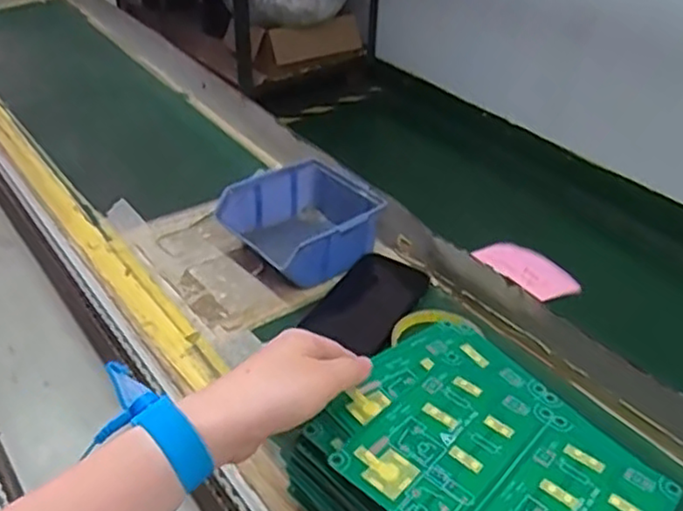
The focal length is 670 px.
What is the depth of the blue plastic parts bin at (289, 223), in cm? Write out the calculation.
Opposite edges: (239, 181), (347, 271)
Actual size ≈ 14.6 cm
Size in the image = √((347 - 239)² + (271 - 181)²) = 141 px
Distance from the camera = focal length · actual size / size in the image = 670 · 14.6 / 141 = 69.4 cm
